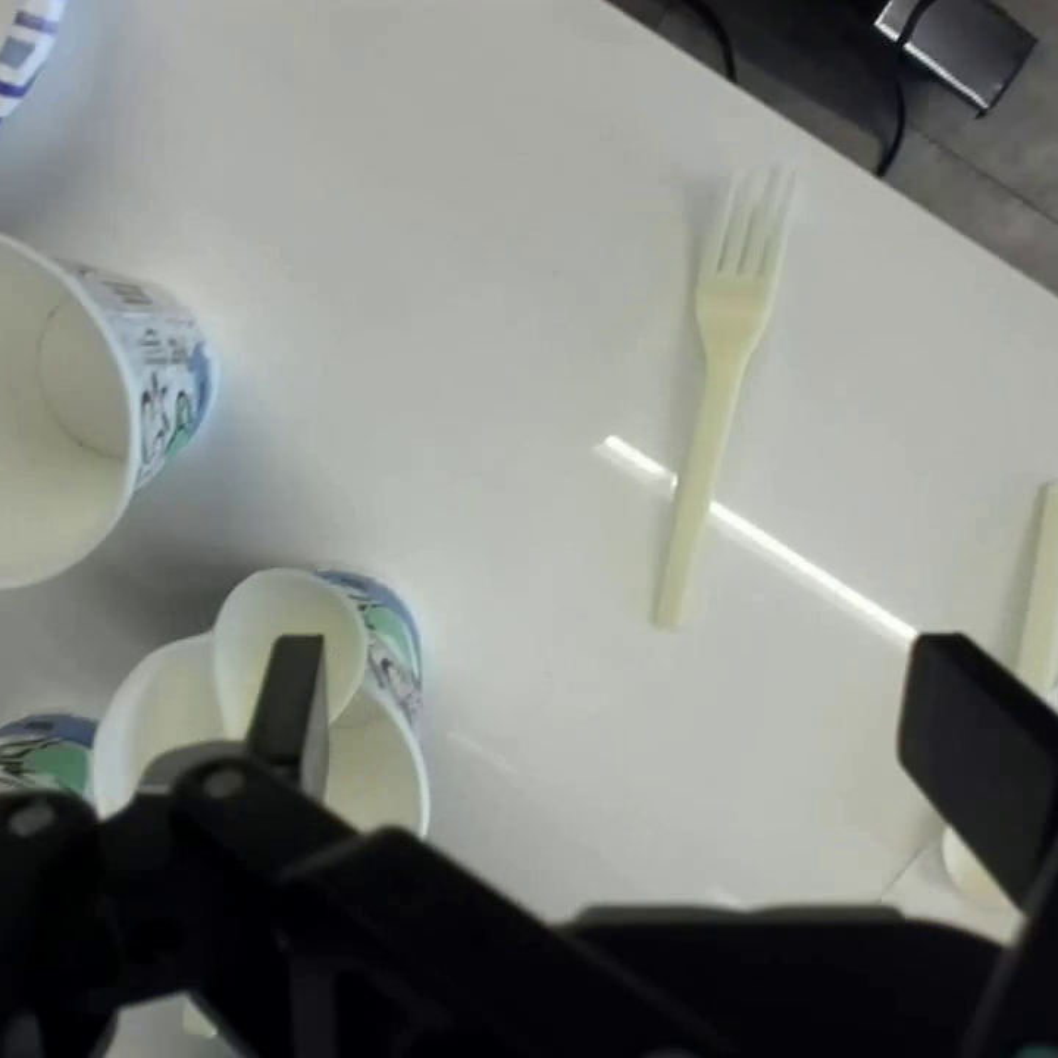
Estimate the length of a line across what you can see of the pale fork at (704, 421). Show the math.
Actual span ~ 14.8 cm
Endpoints: (659, 625), (759, 175)
Span in pixels = sqrt((759 - 659)**2 + (625 - 175)**2) = 461 px
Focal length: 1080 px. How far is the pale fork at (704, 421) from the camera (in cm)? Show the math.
Depth = focal length * actual span / span in pixels = 1080 * 14.8 / 461 = 34.7 cm
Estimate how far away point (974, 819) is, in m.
0.141
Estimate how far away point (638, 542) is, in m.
0.363
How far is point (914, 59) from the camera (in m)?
0.985
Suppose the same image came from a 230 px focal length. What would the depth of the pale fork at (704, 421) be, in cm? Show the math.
Depth = focal length * actual span / span in pixels = 230 * 14.8 / 461 = 7.4 cm
